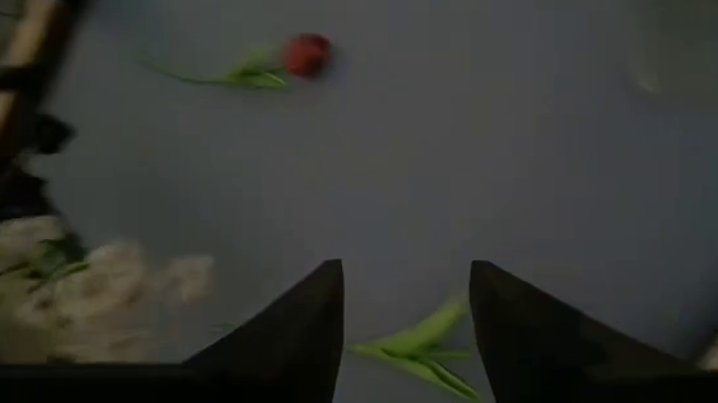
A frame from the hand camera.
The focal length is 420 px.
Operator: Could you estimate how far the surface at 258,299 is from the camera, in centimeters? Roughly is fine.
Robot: 40 cm
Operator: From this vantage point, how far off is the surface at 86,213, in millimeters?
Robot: 579 mm
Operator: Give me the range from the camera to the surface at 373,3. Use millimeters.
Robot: 381 mm
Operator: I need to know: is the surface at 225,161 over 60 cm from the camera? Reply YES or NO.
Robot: NO
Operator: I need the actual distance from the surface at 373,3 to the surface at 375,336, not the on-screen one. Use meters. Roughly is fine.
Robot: 0.29 m
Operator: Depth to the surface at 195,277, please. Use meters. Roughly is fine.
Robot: 0.45 m
